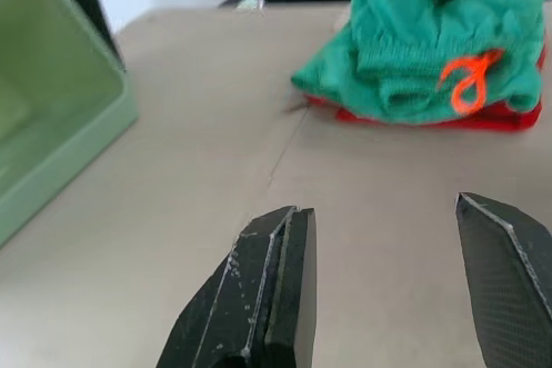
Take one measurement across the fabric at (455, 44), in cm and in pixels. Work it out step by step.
True size ≈ 18.1 cm
Edge pixels: (335, 36), (541, 50)
Size in the image = √((541 - 335)² + (50 - 36)²) = 206 px
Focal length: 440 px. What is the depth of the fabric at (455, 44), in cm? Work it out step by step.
Depth = focal length × true size / size in the image = 440 × 18.1 / 206 = 38.7 cm
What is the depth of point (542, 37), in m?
0.376
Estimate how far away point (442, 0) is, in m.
0.382
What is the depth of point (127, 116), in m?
0.468
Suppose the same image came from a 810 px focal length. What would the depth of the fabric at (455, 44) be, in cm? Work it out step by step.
Depth = focal length × true size / size in the image = 810 × 18.1 / 206 = 71.2 cm
